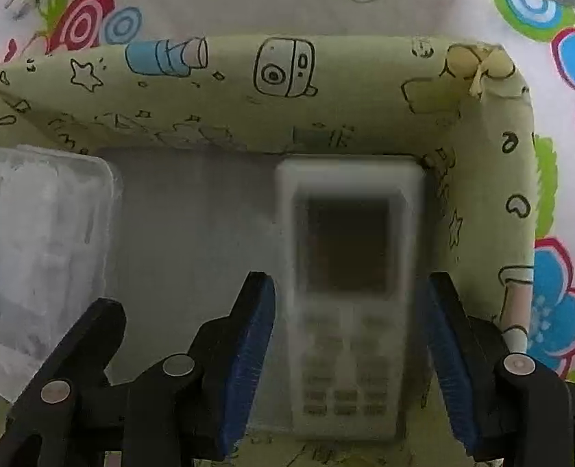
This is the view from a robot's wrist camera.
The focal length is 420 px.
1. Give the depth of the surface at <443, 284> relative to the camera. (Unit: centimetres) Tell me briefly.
The surface at <443, 284> lies at roughly 10.7 centimetres from the camera.
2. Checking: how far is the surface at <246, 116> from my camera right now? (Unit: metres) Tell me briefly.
The z-distance from the camera to the surface at <246, 116> is 0.138 metres.
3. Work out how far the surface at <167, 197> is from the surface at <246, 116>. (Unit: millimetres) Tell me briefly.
The 3D distance between the surface at <167, 197> and the surface at <246, 116> comes to 82 millimetres.
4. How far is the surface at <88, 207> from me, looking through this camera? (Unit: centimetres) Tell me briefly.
Seen from the camera, the surface at <88, 207> lies at a depth of 11.9 centimetres.
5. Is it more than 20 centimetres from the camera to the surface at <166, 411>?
Nope.
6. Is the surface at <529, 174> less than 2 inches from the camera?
Nope.
